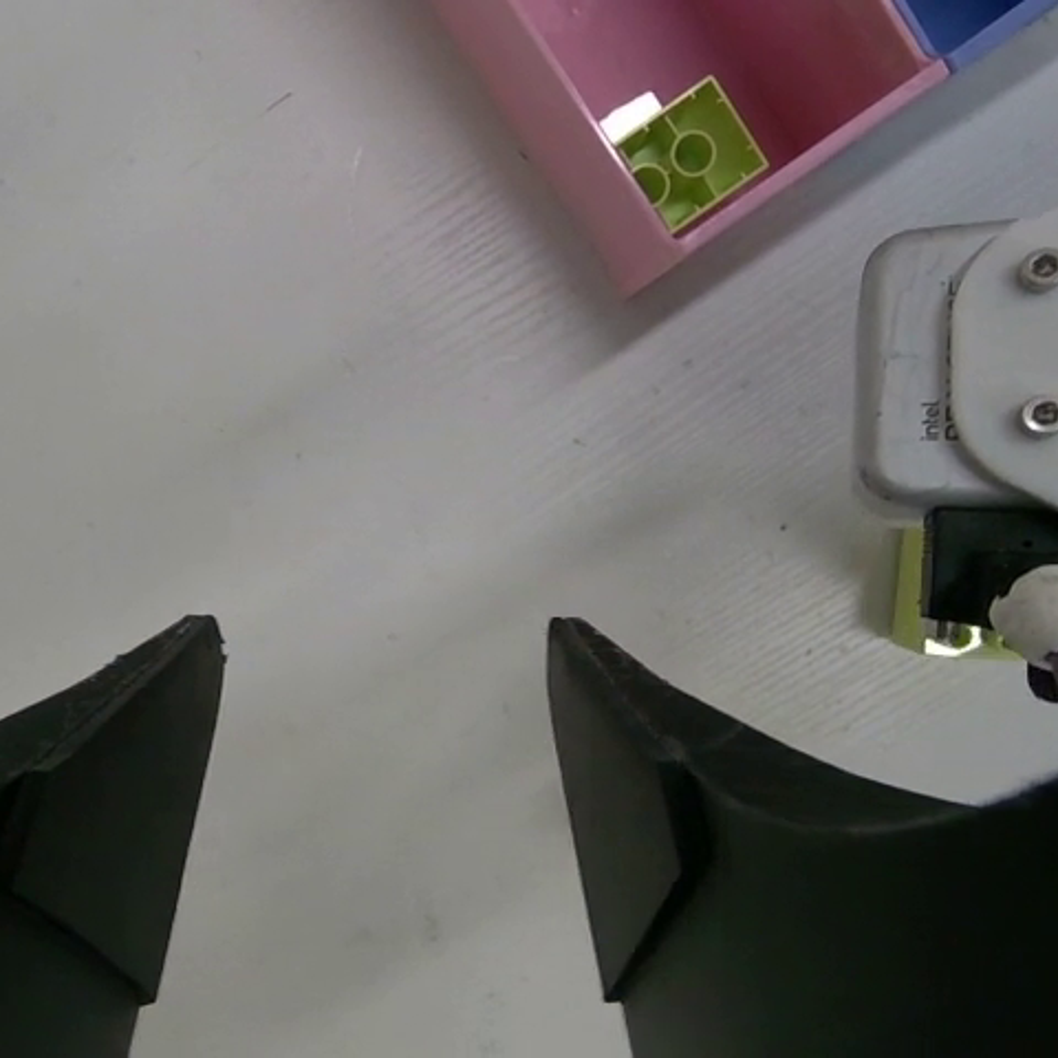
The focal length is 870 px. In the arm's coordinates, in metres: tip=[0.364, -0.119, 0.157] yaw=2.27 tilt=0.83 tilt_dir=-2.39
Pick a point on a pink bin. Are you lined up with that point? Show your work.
Pink bin: at (563, 133)
Where the gripper would land, going straight down: (420, 563)
Gap right in the image ≈ 0.042 m
Gap up in the image ≈ 0.120 m
Image right, in the arm's axes = (cos(yaw), sin(yaw)) = (cos(2.27), sin(2.27)) = (-0.644, 0.765)
Image up, in the arm's axes = (-sin(yaw), cos(yaw)) = (-0.765, -0.644)
Move = gap right × image right + gap up × image up = 0.042 × (-0.644, 0.765) + 0.120 × (-0.765, -0.644) = (-0.119, -0.045) m
New position = tip + move = (0.364, -0.119) + (-0.119, -0.045) = (0.245, -0.164) m
Length of the move = √((-0.119)² + (-0.045)²) = 0.127 m
Lined up (within 0.02 m)? 0.127 ≥ 0.02, so no
